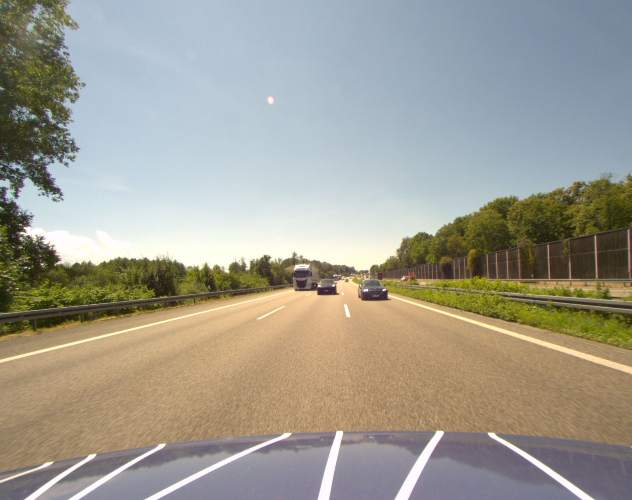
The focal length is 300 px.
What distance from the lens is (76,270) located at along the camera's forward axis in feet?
63.4

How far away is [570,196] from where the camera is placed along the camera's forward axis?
6527 cm

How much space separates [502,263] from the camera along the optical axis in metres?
46.4

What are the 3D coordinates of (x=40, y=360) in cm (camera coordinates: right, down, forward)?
(-630, 257, 711)

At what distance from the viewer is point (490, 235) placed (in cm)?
5407

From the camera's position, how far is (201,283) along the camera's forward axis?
103ft

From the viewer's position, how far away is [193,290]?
1029 inches

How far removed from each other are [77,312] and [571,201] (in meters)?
87.9

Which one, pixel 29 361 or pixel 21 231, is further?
pixel 21 231

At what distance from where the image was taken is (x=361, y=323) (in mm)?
10576

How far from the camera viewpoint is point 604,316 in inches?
269

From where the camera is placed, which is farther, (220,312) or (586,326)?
(220,312)

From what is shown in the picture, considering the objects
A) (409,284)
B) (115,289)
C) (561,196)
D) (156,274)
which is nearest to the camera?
(115,289)

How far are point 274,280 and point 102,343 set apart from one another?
51.5 m

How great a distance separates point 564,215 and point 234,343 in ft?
231

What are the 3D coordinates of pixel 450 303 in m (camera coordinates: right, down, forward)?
(6.80, 2.72, 14.19)

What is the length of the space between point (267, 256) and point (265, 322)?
48.8m

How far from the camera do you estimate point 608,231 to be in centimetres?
2681

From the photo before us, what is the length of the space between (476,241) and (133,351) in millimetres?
59651

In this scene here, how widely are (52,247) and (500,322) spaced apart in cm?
4147

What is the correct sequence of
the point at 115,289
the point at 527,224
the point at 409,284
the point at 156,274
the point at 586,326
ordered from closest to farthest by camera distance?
the point at 586,326 → the point at 115,289 → the point at 156,274 → the point at 409,284 → the point at 527,224

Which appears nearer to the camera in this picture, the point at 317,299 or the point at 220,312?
the point at 220,312

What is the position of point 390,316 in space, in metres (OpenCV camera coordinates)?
(3.22, 2.86, 12.22)
